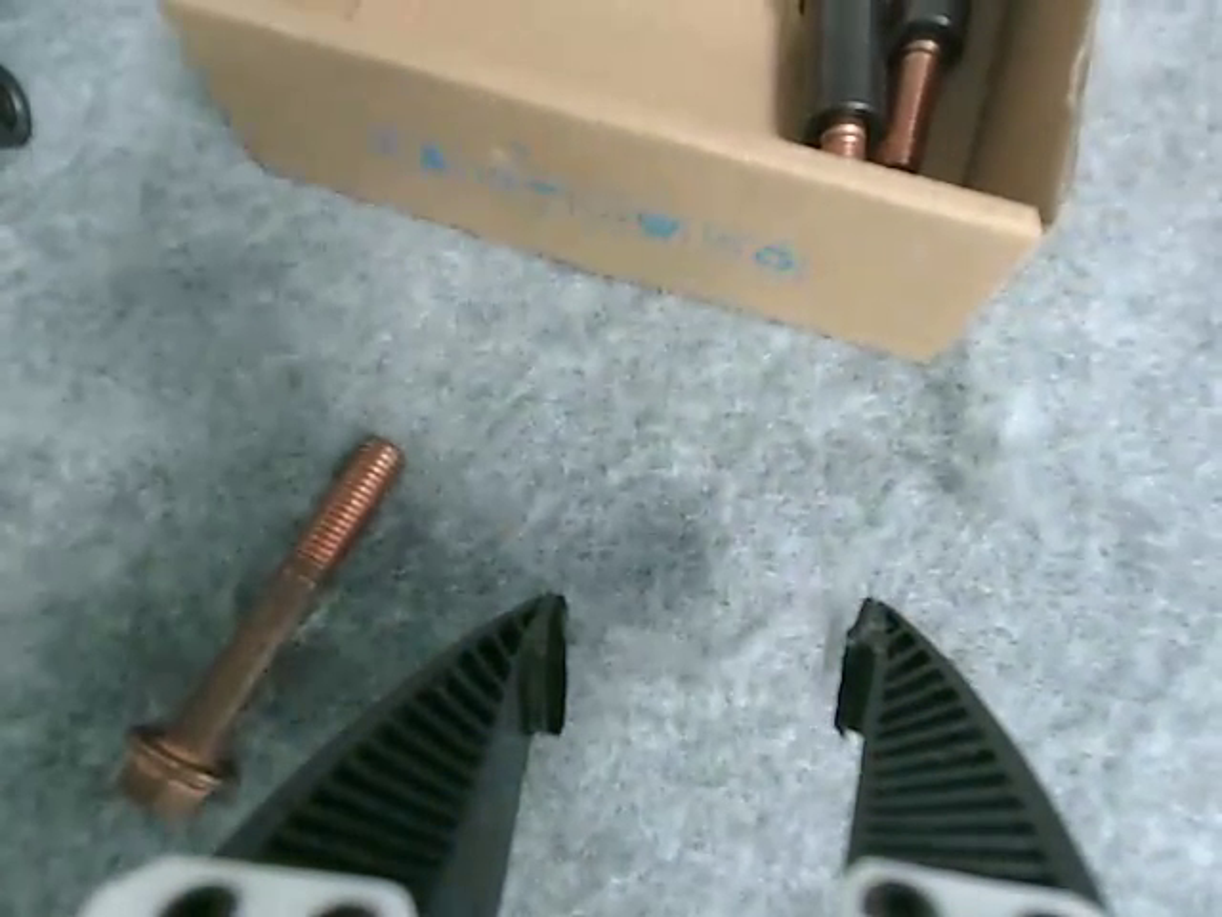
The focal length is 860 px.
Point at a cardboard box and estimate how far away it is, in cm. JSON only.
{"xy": [608, 134], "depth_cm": 14.0}
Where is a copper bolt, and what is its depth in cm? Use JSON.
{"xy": [180, 763], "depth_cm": 14.5}
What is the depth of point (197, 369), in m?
0.176
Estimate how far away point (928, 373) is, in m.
0.180
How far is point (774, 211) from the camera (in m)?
0.146
